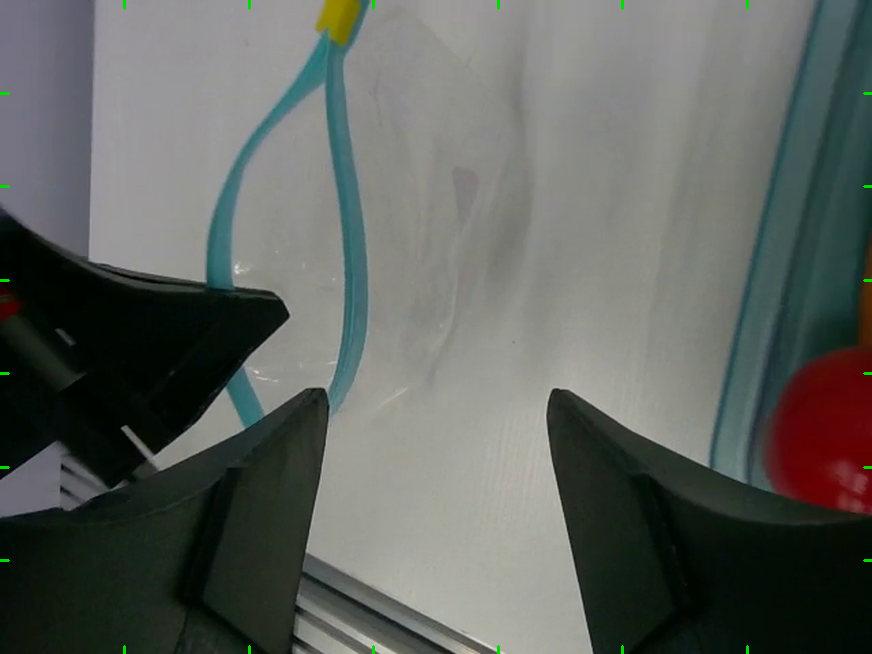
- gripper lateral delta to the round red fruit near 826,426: Right: 138 mm
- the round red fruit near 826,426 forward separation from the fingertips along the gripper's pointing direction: 13 mm
